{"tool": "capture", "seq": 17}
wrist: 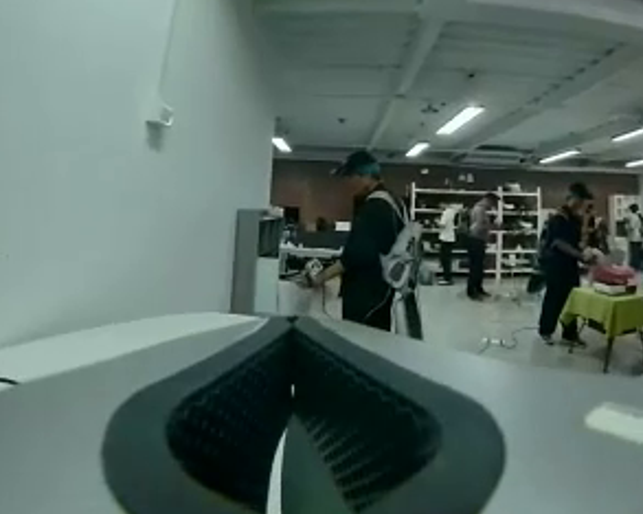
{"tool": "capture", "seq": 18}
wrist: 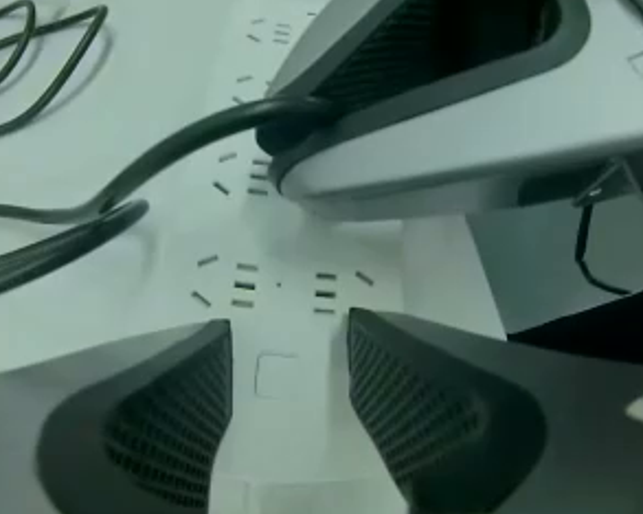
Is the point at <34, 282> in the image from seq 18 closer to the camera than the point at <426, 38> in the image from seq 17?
Yes
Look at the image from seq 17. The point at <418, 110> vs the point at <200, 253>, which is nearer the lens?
The point at <200, 253>
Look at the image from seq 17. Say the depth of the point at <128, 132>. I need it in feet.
Approximately 2.6 feet
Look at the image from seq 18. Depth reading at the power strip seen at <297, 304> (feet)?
Approximately 0.4 feet
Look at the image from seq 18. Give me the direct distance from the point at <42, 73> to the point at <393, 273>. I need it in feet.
Approximately 0.8 feet
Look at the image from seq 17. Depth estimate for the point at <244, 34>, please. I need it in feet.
Approximately 5.5 feet
